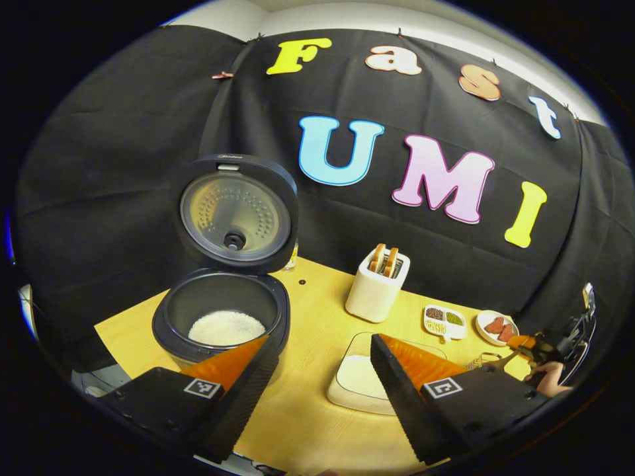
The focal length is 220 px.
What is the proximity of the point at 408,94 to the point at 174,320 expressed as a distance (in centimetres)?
103.0

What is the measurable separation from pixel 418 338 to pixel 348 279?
0.359 meters

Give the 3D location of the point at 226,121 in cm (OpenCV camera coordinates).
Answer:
(-45.2, -65.6, 82.6)

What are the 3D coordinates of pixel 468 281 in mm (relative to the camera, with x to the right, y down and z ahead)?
(610, 195, 680)

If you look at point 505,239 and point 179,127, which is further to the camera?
point 179,127

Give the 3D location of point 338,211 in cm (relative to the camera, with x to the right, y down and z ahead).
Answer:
(8.3, -11.6, 81.3)

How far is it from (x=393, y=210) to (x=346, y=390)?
674mm

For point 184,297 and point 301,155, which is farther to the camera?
point 301,155

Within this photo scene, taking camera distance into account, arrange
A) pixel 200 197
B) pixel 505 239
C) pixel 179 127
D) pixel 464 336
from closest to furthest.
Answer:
pixel 200 197 → pixel 464 336 → pixel 505 239 → pixel 179 127

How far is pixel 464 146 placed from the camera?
22.16 inches

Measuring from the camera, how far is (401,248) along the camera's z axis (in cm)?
76.2

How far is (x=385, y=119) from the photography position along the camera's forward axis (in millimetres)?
647

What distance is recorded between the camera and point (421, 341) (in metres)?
0.467

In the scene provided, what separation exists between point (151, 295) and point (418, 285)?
4.002ft

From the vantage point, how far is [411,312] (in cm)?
59.9

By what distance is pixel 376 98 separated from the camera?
0.626 metres

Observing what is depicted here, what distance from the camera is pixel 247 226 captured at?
14.58 inches

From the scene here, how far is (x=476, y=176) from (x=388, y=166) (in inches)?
13.54

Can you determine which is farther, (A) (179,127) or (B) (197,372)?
(A) (179,127)

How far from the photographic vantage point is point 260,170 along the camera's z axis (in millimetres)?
278

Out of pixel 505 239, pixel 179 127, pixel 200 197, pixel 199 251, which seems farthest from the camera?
pixel 179 127

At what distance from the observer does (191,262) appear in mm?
987

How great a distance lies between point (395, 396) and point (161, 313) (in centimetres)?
35.7
